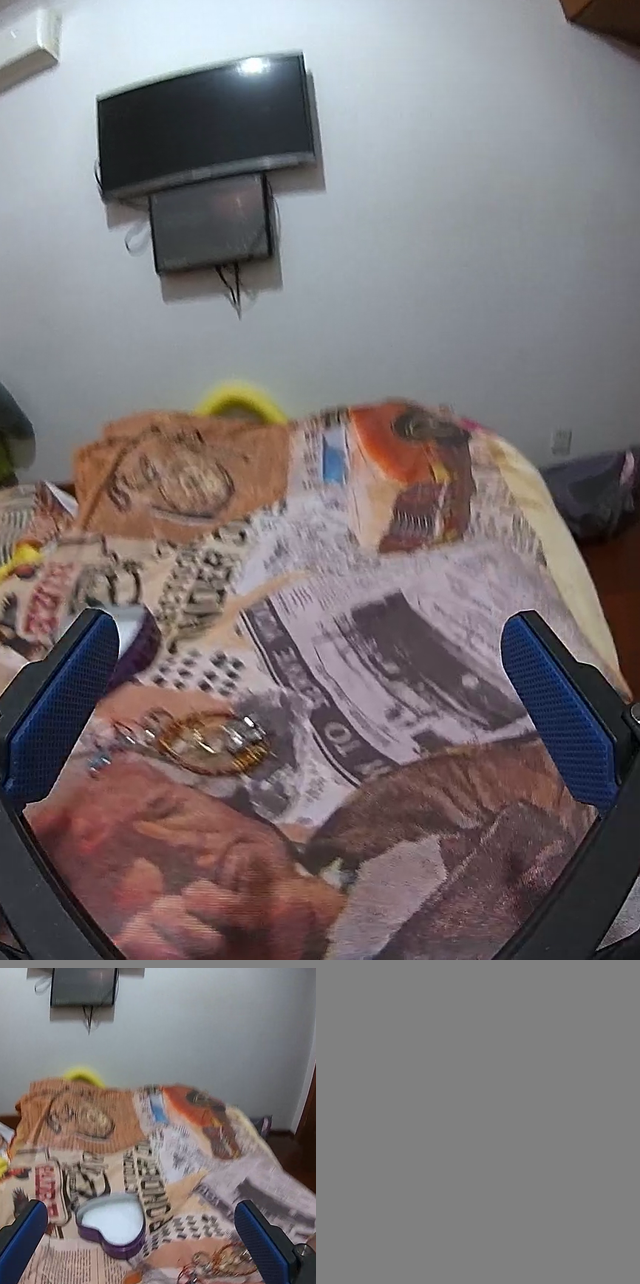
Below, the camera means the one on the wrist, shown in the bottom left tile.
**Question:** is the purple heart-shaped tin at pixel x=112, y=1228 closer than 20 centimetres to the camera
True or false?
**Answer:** False.

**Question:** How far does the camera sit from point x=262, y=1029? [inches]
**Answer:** 61.8 inches.

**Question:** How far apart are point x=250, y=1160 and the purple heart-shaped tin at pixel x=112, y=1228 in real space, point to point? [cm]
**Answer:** 36.7 centimetres.

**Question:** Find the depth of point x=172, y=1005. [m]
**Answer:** 1.355 metres.

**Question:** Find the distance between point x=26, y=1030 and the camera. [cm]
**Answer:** 118.0 centimetres.

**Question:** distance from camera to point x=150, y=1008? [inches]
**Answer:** 52.5 inches.

